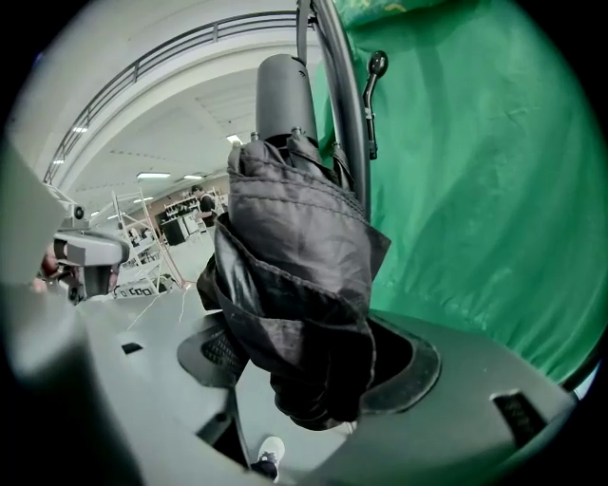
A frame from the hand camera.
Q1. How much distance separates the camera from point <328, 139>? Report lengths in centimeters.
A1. That's 22.7 cm.

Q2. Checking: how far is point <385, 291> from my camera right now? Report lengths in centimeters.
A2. It's roughly 22.2 cm from the lens.

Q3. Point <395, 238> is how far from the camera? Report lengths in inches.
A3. 7.7 in from the camera.

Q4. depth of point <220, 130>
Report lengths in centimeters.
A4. I'd estimate 237.8 cm.

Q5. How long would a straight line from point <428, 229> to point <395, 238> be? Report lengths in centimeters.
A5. Approximately 5.6 cm.

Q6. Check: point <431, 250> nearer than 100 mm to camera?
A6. no

